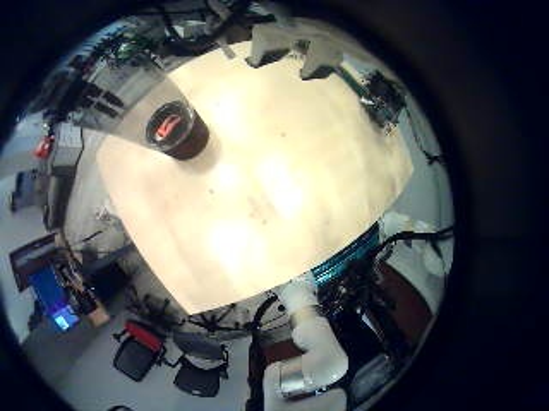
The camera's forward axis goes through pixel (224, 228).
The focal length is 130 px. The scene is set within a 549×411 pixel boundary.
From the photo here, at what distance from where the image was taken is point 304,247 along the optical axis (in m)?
0.294

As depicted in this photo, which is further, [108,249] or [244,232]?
[108,249]

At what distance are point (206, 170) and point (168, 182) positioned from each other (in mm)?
108

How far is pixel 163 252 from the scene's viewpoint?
1.213 feet

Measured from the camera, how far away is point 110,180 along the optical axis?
347mm

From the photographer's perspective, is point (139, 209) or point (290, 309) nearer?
point (290, 309)

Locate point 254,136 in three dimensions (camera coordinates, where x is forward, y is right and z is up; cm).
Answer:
(25.4, 7.2, 21.4)

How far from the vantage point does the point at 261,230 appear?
11.96 inches

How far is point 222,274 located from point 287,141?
38.6 centimetres

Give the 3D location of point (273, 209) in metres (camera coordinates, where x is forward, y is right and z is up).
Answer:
(0.288, 0.117, 0.042)

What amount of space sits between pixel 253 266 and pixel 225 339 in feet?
5.787

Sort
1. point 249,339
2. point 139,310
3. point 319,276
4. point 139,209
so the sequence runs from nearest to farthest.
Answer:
point 139,209, point 319,276, point 249,339, point 139,310

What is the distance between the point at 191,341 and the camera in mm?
830

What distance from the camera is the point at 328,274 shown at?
358 millimetres

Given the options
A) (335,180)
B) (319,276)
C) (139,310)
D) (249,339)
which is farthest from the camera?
(139,310)

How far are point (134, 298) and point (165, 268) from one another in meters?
2.018

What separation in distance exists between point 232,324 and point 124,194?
1779mm

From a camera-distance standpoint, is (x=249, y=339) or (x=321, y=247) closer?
(x=321, y=247)

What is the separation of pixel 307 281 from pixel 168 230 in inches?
17.64

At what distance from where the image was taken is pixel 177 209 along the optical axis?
328mm

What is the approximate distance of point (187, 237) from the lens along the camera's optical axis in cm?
34.2

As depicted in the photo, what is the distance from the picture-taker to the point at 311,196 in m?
0.263

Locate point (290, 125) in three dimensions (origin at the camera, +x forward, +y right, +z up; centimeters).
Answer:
(23.1, 16.0, 24.5)
